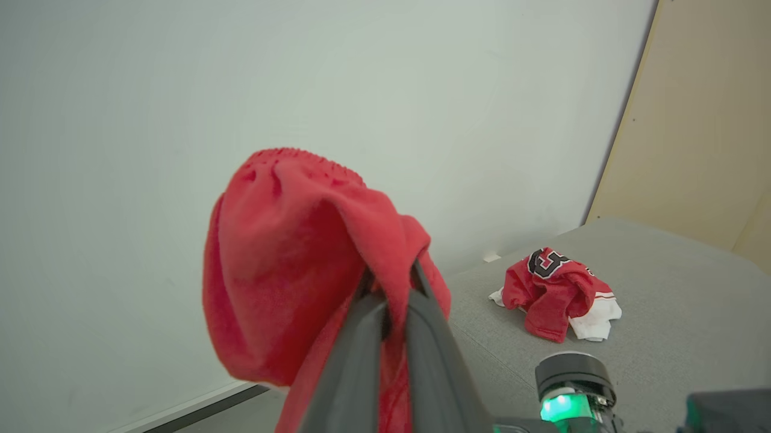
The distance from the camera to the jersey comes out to 47 centimetres.
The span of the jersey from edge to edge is 19 centimetres.
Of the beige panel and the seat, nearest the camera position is the seat.
